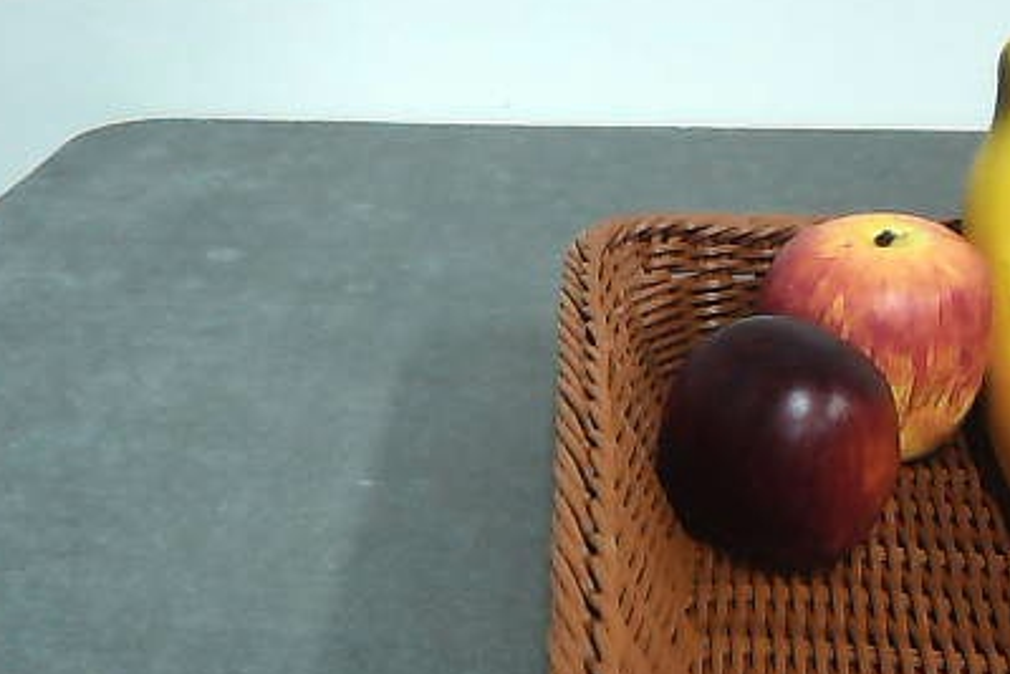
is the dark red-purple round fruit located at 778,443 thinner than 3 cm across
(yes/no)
no
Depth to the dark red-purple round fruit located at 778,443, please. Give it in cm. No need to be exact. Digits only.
29
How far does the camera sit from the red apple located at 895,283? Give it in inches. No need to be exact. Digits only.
13
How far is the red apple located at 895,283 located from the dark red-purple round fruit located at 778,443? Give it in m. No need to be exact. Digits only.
0.07
